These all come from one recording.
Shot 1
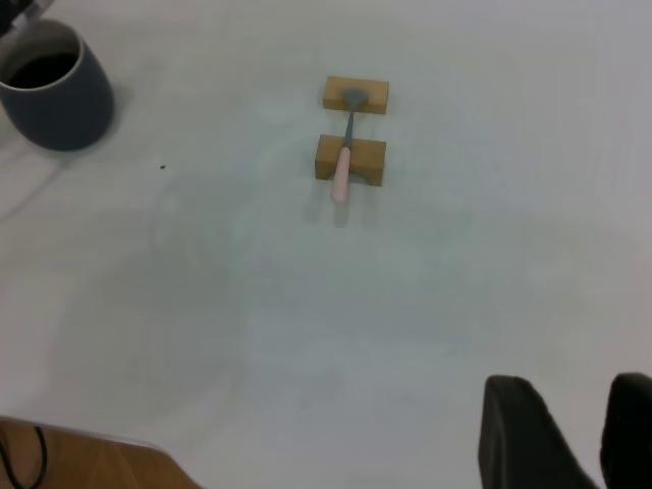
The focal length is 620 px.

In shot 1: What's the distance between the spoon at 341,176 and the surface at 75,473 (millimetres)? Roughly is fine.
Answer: about 312 mm
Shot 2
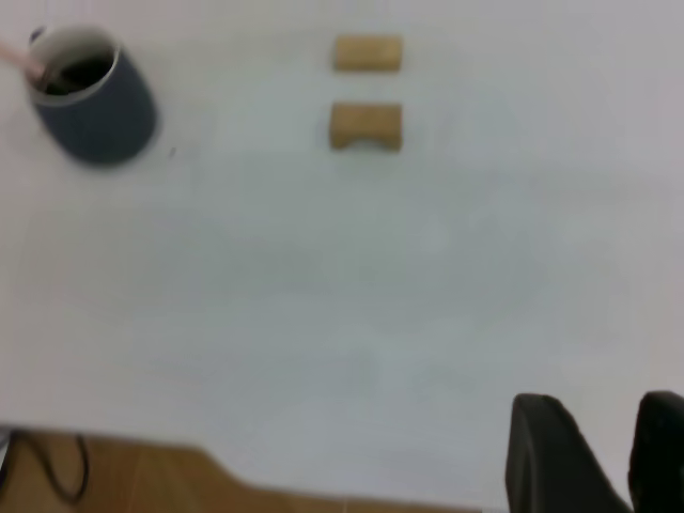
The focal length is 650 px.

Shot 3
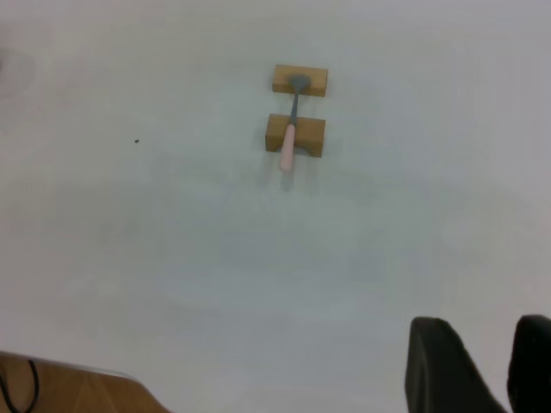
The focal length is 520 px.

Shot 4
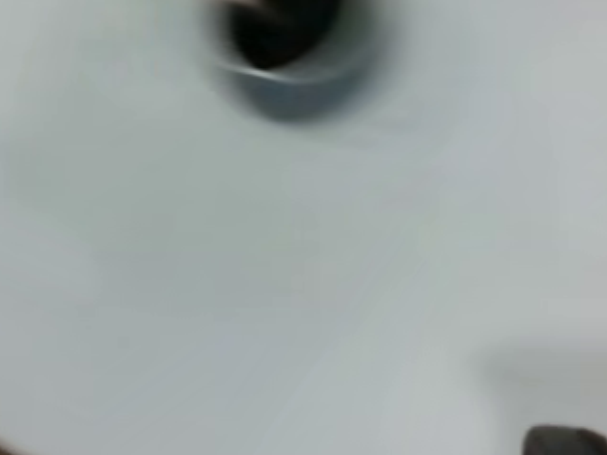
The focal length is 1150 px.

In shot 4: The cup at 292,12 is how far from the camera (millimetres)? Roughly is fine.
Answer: about 618 mm
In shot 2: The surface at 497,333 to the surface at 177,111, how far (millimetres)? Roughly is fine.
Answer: about 285 mm
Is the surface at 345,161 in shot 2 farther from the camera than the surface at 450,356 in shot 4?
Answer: nope
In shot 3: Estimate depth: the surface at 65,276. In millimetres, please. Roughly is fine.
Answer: about 501 mm
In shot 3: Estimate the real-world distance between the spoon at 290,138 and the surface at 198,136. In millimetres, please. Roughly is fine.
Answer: about 108 mm
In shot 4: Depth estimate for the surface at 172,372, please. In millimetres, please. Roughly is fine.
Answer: about 626 mm
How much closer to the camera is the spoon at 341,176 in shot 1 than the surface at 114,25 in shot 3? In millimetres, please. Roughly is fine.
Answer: 129 mm
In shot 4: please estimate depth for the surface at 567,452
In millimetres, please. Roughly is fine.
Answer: about 119 mm
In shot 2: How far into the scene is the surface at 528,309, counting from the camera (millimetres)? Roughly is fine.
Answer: about 402 mm
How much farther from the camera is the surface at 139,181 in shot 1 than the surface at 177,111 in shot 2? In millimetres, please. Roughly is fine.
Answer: 81 mm
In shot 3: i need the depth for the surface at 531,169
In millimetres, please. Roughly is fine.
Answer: about 561 mm
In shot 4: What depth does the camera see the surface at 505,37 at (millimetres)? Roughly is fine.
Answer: about 631 mm
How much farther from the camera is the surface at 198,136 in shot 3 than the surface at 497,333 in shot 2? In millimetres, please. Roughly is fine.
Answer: 187 mm
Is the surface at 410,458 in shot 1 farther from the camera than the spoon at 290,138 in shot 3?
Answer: nope
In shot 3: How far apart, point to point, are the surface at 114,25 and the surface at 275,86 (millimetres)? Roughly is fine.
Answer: about 230 mm
